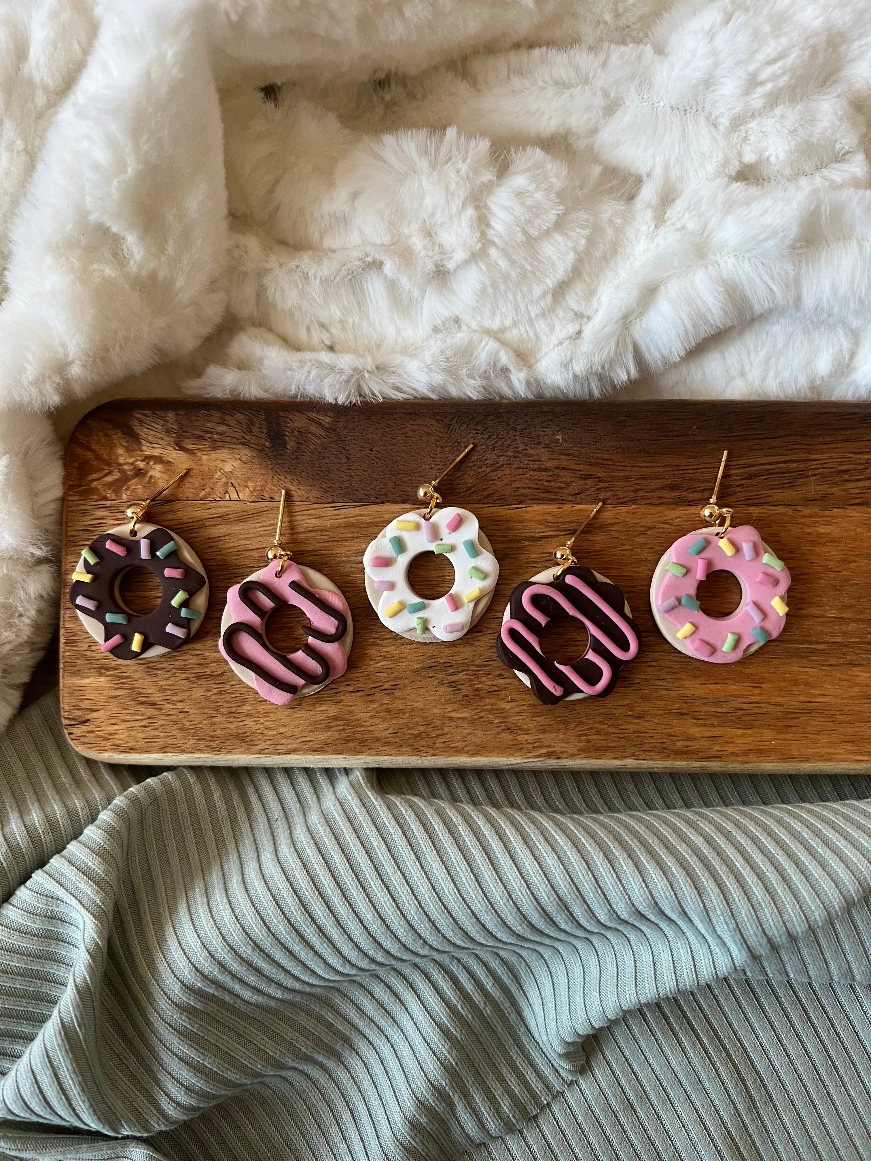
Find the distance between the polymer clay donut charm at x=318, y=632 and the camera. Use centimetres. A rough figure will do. 18 cm
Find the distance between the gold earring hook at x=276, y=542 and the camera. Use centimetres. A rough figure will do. 19 cm
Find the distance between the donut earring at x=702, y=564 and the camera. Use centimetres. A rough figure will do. 18 cm
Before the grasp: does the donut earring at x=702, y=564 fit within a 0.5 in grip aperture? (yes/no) no
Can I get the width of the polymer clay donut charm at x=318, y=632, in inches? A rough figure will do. 1 in
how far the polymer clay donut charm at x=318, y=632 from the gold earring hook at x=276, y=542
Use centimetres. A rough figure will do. 2 cm
